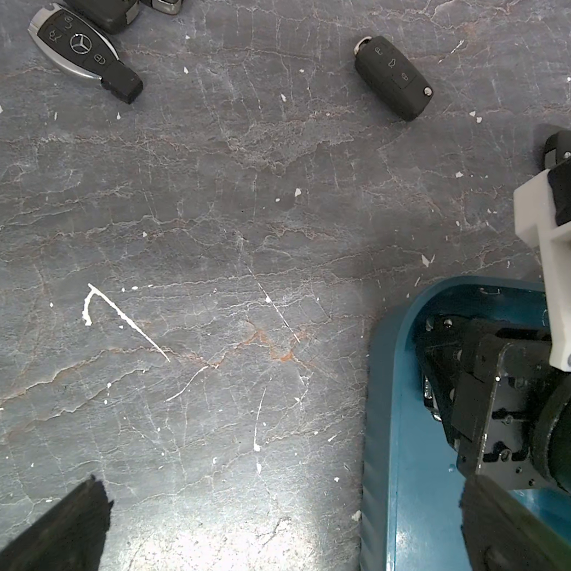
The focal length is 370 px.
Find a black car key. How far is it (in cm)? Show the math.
Position in the image: (386, 69)
Endpoints: (358, 43), (423, 108)
Span in pixels = √((423 - 358)² + (108 - 43)²) = 92 px
True span ≈ 6.9 cm
Depth = focal length · true span / span in pixels = 370 · 6.9 / 92 = 27.8 cm
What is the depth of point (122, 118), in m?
0.26
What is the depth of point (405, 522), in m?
0.26
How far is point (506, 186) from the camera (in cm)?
31.0
